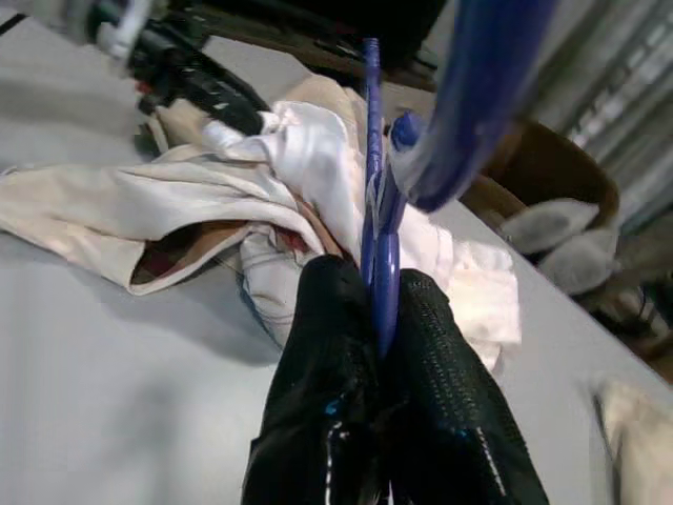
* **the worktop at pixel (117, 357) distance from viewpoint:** 0.26 meters
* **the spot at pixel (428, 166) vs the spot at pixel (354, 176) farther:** The spot at pixel (354, 176)
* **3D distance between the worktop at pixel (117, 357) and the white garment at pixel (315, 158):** 0.19 meters
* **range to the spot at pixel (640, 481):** 0.35 meters
